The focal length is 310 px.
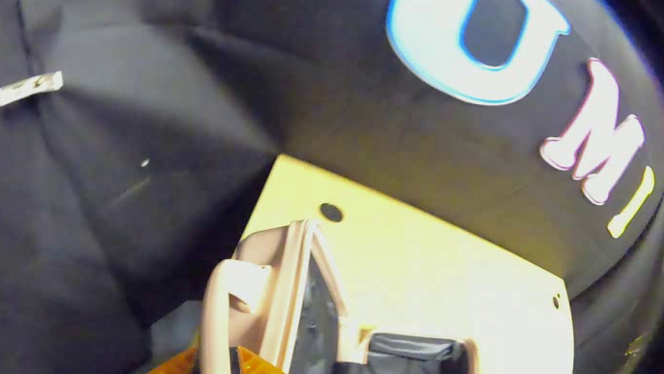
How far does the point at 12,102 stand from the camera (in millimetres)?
226

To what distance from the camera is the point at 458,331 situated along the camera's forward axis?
512 mm

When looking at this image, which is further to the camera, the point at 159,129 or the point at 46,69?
the point at 159,129

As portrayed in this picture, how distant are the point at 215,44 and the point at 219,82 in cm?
8.3

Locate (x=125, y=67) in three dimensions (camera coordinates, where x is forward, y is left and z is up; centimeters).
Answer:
(35.6, 28.1, 21.3)

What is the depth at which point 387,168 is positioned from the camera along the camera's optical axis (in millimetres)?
629

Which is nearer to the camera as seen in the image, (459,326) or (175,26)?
(175,26)

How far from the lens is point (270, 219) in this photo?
0.544 meters

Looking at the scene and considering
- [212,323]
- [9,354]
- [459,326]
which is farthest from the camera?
[459,326]

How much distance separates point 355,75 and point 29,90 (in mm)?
464

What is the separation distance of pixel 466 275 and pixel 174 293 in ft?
2.664

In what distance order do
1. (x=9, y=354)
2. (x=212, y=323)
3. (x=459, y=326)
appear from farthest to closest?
(x=459, y=326) > (x=9, y=354) > (x=212, y=323)

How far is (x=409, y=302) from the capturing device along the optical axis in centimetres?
52.9

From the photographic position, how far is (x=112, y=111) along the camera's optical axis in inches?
14.95

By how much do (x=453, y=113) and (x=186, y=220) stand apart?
0.629 m

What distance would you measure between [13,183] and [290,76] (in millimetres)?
461

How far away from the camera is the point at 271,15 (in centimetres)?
37.4

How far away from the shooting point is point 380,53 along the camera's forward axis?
16.26 inches

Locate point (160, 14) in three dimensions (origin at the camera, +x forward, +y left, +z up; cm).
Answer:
(33.8, 21.5, 29.6)

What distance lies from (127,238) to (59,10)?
0.521 m

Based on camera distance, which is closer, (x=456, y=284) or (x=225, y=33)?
(x=225, y=33)

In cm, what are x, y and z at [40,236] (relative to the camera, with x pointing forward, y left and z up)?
(31.1, 42.9, -7.9)

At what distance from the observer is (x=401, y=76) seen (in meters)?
0.442
